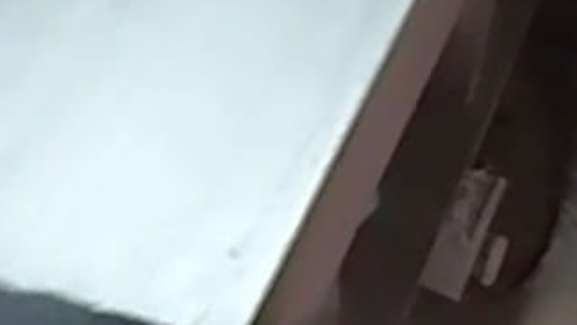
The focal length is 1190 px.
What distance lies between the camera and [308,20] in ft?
1.396

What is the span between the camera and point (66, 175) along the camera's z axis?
38.9cm

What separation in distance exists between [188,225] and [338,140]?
59mm

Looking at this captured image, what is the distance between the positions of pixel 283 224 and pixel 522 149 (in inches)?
34.07

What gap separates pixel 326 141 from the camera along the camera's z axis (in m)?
0.396

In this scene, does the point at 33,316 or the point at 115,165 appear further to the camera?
the point at 115,165

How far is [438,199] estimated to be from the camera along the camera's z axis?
101.7cm

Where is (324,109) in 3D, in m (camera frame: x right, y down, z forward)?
(0.012, -0.018, 0.403)

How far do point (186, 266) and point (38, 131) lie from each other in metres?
0.076

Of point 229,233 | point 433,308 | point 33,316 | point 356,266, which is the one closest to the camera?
point 33,316

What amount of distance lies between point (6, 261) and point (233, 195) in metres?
0.074

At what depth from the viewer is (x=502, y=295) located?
3.911 feet

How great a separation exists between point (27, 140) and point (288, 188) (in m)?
0.089

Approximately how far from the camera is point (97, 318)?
343 millimetres

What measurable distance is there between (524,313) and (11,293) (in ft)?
2.975

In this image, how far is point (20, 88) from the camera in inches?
16.22

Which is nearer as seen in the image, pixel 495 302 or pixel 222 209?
pixel 222 209

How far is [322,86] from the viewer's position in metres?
0.409

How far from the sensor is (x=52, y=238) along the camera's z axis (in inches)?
14.64

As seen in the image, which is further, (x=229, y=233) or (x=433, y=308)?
(x=433, y=308)

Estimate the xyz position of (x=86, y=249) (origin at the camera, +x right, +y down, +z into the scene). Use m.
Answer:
(-0.063, 0.027, 0.370)

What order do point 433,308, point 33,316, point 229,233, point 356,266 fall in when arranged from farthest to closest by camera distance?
point 433,308 > point 356,266 > point 229,233 > point 33,316

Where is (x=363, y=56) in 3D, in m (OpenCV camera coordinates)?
(0.026, -0.037, 0.416)
